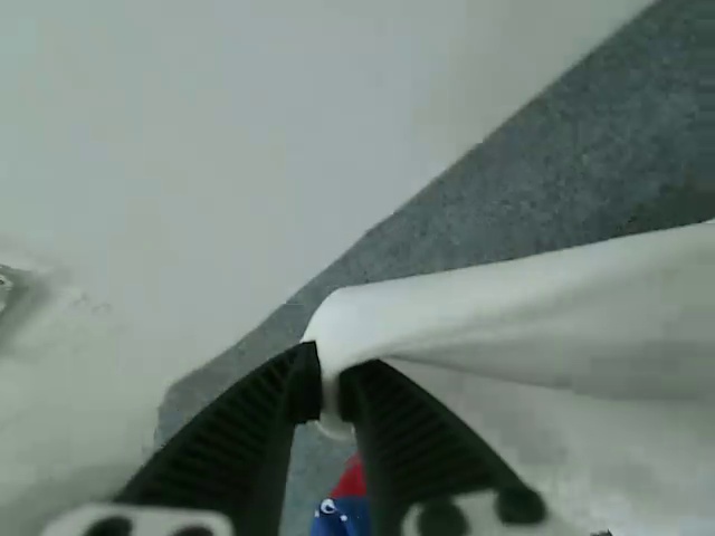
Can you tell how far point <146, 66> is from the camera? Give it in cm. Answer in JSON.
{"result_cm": 39}
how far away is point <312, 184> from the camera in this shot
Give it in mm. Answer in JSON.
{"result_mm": 505}
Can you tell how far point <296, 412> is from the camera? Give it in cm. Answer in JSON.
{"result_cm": 11}
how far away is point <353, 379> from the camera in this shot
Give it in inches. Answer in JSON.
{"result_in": 5}
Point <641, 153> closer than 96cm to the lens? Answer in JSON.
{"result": true}
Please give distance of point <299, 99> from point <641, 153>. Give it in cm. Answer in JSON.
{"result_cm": 28}
